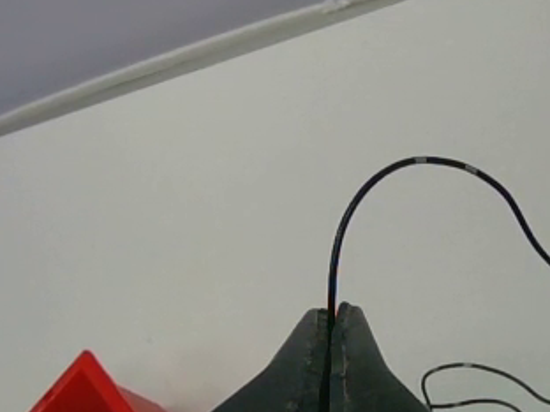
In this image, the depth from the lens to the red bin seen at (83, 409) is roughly 44.2 cm.
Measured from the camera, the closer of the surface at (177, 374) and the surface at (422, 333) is the surface at (422, 333).
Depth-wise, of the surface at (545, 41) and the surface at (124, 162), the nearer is the surface at (545, 41).
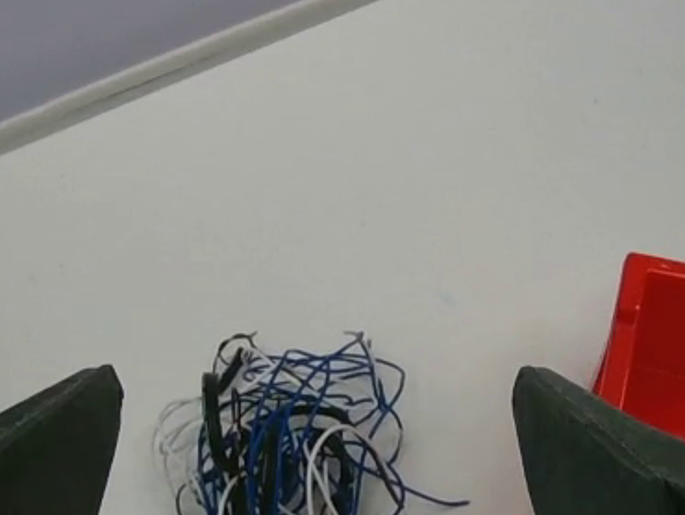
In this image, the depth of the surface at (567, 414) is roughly 11.3 cm.
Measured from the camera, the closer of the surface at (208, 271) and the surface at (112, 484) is the surface at (112, 484).
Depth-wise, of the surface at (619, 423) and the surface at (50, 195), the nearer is the surface at (619, 423).
